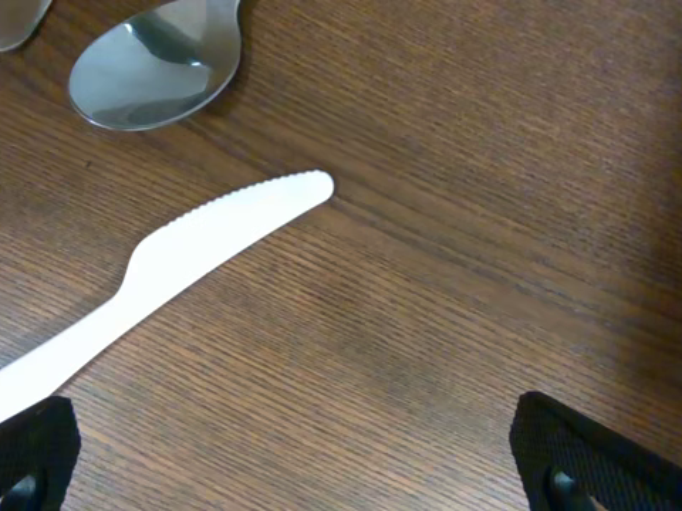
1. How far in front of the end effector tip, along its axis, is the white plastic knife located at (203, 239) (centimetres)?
7.6 cm forward.
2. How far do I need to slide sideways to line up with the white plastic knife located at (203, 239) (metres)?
Maybe 0.032 m to the left.
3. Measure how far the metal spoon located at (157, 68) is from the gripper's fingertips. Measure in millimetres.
129 mm away.
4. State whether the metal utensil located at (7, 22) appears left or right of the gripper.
Should be left.
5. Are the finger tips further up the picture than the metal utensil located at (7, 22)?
No.
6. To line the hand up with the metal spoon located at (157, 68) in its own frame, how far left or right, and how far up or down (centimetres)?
Shift 4.9 cm to the left and 6.0 cm up.
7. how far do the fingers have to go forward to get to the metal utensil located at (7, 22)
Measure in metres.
0.116 m.
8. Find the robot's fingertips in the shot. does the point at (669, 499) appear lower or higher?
The point at (669, 499) is lower in the shot.
